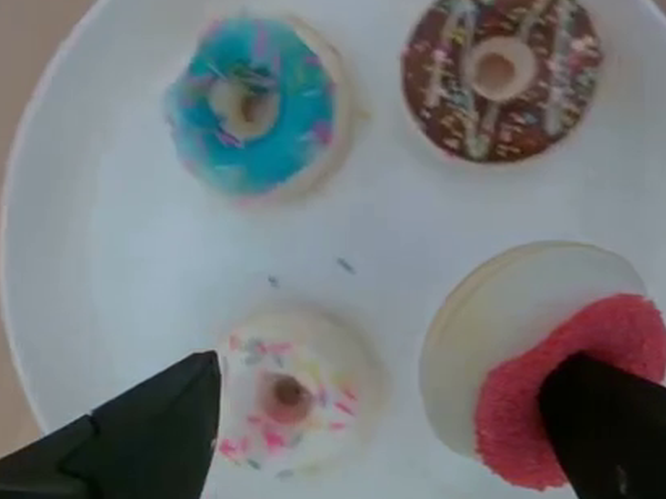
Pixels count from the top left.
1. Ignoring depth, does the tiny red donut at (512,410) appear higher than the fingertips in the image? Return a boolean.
False.
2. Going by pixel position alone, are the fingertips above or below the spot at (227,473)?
Above.
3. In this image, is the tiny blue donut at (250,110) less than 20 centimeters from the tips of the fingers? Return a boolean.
True
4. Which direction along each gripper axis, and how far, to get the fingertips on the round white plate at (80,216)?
8.3 centimeters to the left, 1.7 centimeters up and 5.3 centimeters forward.
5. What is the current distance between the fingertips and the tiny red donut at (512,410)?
2.8 centimeters.
